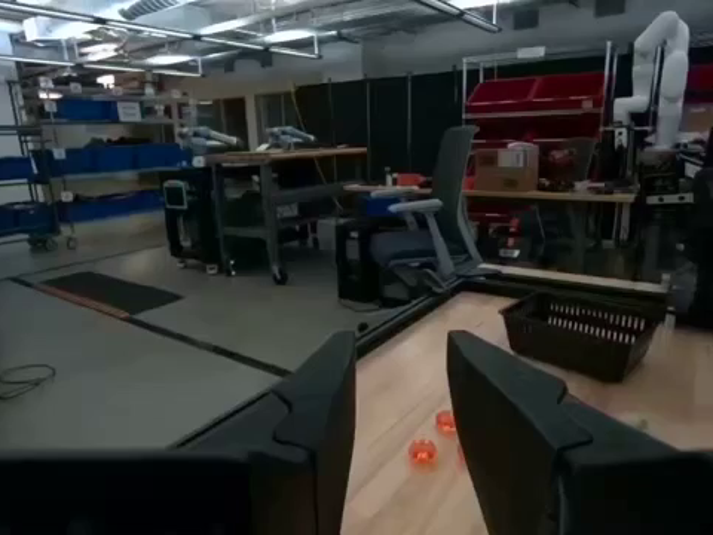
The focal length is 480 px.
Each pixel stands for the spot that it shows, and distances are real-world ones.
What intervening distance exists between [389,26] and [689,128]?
146.96 inches

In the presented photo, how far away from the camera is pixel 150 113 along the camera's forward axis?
5.61 metres

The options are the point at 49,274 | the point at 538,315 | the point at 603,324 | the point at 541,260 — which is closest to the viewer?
the point at 603,324

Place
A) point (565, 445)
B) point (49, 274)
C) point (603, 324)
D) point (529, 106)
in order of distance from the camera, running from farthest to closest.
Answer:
point (49, 274)
point (529, 106)
point (603, 324)
point (565, 445)

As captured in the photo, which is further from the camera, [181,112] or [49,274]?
[181,112]

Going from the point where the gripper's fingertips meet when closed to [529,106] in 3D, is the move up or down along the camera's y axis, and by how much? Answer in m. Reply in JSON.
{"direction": "up", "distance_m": 1.172}

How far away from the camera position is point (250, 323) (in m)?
2.99

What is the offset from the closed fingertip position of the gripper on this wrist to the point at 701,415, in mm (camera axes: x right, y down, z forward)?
(310, 118, 326)

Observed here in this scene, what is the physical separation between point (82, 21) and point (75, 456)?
6.38 metres

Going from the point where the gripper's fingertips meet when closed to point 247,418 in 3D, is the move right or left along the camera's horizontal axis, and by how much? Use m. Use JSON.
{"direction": "left", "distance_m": 0.028}

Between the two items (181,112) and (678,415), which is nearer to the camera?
(678,415)

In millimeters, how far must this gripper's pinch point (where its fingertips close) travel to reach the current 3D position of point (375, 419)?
373

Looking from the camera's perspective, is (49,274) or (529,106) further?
(49,274)

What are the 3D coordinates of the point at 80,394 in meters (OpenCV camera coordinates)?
(-1.243, 0.573, 2.185)

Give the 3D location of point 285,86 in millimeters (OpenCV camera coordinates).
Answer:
(-814, -2090, 5600)

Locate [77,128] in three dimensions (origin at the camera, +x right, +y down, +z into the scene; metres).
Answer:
(-3.017, -1.506, 5.273)

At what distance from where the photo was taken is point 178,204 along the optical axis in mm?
4036

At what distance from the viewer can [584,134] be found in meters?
3.33

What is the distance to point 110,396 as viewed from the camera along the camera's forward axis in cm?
216.1

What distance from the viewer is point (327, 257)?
454.0cm

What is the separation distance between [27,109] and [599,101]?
5293mm

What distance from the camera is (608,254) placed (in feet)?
10.44

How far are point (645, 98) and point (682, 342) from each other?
7.464ft

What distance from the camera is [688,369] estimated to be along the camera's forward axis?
1.720 feet

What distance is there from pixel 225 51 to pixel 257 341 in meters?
4.30

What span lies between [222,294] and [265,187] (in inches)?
33.83

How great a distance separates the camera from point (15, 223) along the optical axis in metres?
4.63
